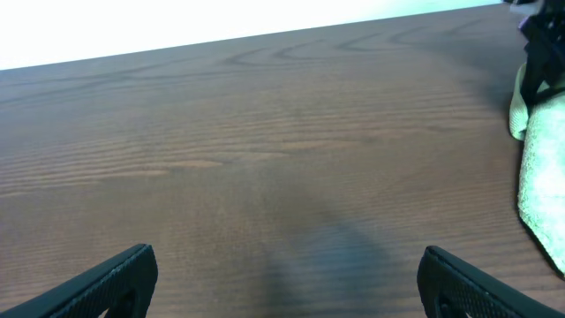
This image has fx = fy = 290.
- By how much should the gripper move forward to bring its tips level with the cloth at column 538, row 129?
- Roughly 8.0 inches.
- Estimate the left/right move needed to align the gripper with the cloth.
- Right by 10.2 inches.
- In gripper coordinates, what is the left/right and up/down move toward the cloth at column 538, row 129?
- Right by 10.2 inches; down by 1.1 inches.
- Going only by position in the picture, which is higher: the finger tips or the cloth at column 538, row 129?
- The cloth at column 538, row 129.
